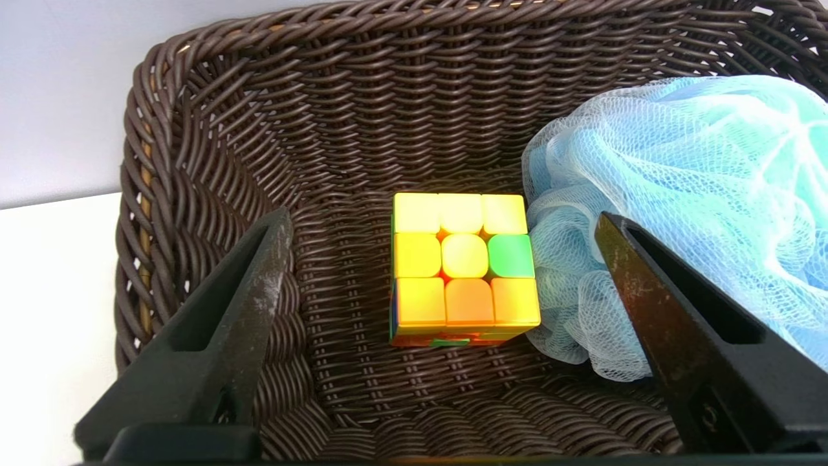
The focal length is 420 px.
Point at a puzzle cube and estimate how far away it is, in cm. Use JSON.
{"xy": [464, 290], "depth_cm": 16.2}
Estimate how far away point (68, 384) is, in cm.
20.8
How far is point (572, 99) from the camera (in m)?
0.229
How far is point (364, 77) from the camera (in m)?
0.189
